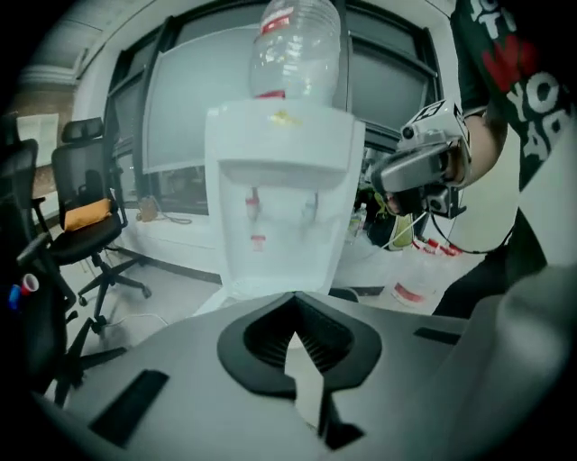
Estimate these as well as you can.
Query: Determine the distance from the surface at (171, 171) to the dispenser at (279, 189). In inches, please.
Result: 49.5 inches
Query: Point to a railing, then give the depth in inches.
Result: railing not found
